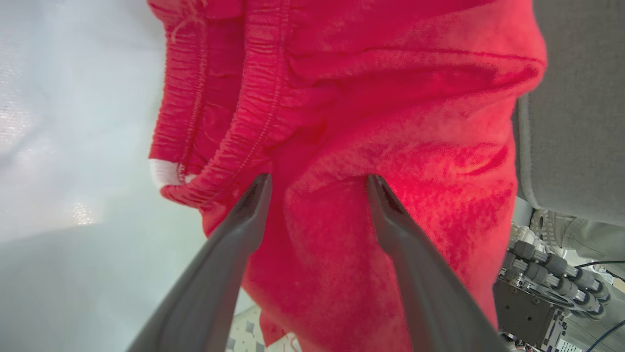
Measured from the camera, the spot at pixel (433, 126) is 3.8 in away.
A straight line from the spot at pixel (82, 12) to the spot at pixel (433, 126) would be 6.6 in long.
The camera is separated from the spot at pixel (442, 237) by 4.1 in.
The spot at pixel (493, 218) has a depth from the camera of 4.1 in.
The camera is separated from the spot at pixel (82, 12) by 4.1 in.
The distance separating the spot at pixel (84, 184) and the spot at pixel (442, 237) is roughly 7.0 in.
